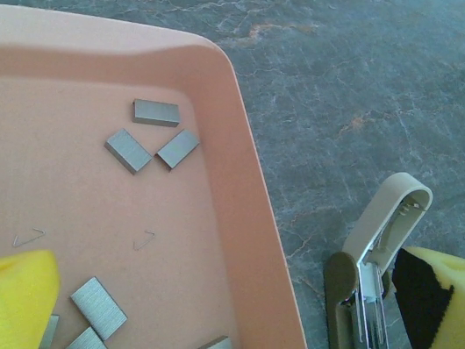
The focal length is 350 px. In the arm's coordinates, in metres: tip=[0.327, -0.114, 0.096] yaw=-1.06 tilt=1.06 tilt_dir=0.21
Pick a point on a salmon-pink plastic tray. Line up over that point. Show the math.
Salmon-pink plastic tray: at (42, 83)
Spot straight below the gripper: (143, 297)
Offset right in the picture ≈ -0.066 m
Offset up in the picture ≈ 0.100 m
Picture right, in the arm's axes = (cos(yaw), sin(yaw)) = (cos(-1.06), sin(-1.06)) = (0.489, -0.872)
Picture up, in the arm's axes = (-sin(yaw), cos(yaw)) = (0.872, 0.489)
Move = offset right × picture right + offset up × picture up = -0.066 × (0.489, -0.872) + 0.100 × (0.872, 0.489) = (0.055, 0.106) m
New position = tip + move = (0.327, -0.114) + (0.055, 0.106) = (0.382, -0.008) m
Distance to move = √(0.055² + 0.106²) = 0.119 m
Lined up to begin with (within 0.02 m)? 0.119 ≥ 0.02, so no
